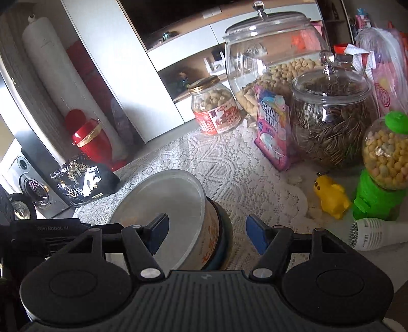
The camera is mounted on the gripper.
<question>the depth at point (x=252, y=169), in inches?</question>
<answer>14.4 in</answer>
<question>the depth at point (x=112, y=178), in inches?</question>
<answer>20.9 in</answer>
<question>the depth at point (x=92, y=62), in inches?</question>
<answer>55.1 in</answer>
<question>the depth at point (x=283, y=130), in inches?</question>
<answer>11.2 in</answer>
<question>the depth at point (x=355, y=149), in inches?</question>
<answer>8.0 in</answer>
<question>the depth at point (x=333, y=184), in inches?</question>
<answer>8.9 in</answer>
